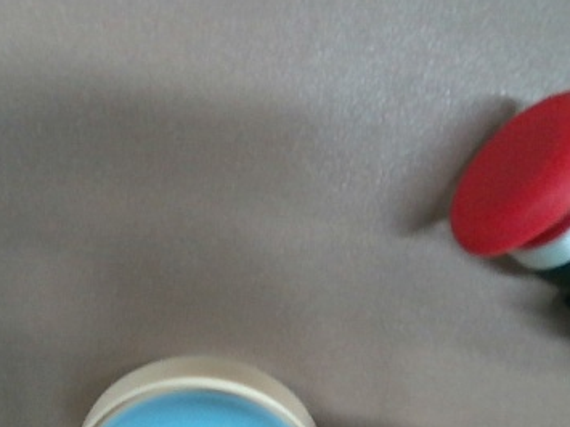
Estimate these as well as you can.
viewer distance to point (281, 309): 146 mm
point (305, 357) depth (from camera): 148 mm
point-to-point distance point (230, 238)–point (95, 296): 35 mm
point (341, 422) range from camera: 151 mm
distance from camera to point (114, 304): 143 mm
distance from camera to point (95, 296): 142 mm
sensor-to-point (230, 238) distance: 143 mm
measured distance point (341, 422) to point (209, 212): 61 mm
